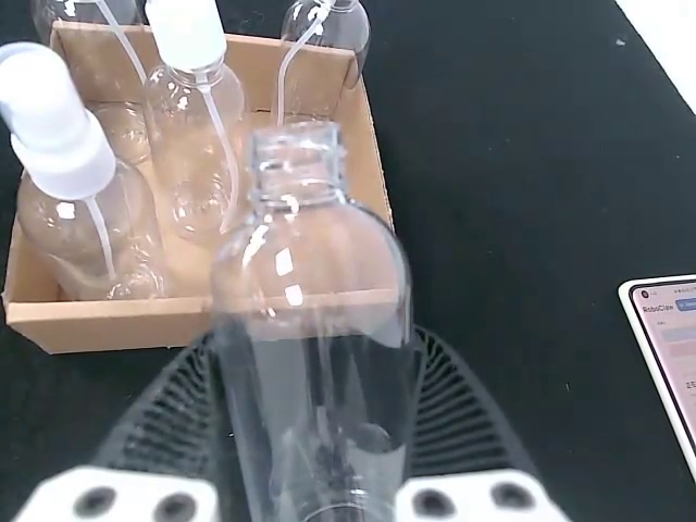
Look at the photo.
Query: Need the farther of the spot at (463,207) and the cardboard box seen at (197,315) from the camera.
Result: Looks like the spot at (463,207).
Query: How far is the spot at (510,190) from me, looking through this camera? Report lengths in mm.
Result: Maybe 325 mm.
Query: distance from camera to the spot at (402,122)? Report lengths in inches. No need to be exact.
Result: Around 13 in.
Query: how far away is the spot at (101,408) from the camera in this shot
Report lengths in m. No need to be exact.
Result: Close to 0.22 m.
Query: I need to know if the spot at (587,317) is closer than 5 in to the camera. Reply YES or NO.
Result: NO
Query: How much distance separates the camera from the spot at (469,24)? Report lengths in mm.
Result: I'd say 390 mm.
